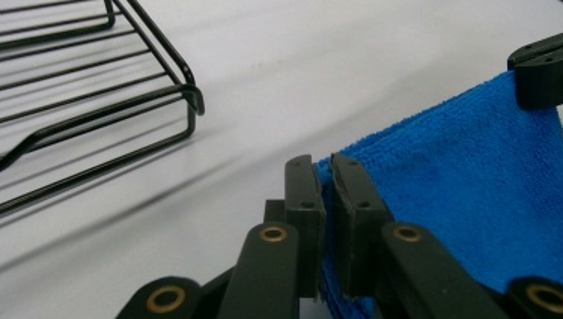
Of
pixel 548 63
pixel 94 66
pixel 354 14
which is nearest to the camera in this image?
pixel 548 63

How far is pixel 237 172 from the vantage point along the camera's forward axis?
177 millimetres

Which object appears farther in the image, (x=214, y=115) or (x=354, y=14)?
(x=354, y=14)

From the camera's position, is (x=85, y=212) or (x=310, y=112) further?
(x=310, y=112)

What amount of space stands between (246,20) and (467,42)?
0.678ft

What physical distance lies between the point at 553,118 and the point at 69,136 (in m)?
0.239

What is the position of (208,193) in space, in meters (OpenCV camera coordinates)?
(-0.037, 0.017, 0.167)

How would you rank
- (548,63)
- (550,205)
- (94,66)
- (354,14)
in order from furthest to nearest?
(354,14) > (94,66) > (550,205) > (548,63)

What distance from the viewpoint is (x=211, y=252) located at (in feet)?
0.494

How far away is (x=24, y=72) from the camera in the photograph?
0.189 m

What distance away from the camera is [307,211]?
3.01 inches

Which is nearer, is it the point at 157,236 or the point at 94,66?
the point at 157,236

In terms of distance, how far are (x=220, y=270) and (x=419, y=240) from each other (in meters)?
0.103

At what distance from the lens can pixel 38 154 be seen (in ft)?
0.532

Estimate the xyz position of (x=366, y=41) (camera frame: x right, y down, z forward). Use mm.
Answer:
(71, -98, 272)

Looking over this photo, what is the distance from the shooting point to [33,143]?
106mm

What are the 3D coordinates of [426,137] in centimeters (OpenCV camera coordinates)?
(5.5, -0.8, 12.3)

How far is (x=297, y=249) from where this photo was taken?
6.5 centimetres

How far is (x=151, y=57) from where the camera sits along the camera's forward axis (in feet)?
0.704

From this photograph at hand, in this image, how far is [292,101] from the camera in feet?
0.707

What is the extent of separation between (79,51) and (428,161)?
21.1 centimetres

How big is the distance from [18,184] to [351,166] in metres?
0.153

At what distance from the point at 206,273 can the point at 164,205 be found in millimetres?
40
